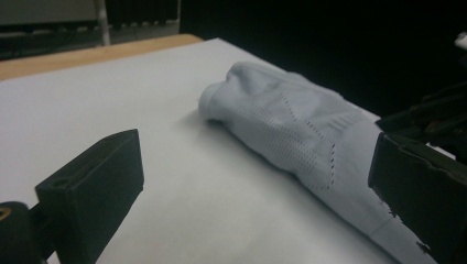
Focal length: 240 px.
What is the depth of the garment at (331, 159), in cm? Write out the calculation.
Actual size ≈ 8.9 cm
Edges: (309, 189), (364, 116)
Apparent size = √((364 - 309)² + (189 - 116)²) = 91 px
Depth = focal length · actual size / apparent size = 240 · 8.9 / 91 = 23.5 cm
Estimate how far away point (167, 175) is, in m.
0.234
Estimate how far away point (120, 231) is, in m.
0.184
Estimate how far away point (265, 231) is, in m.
0.208
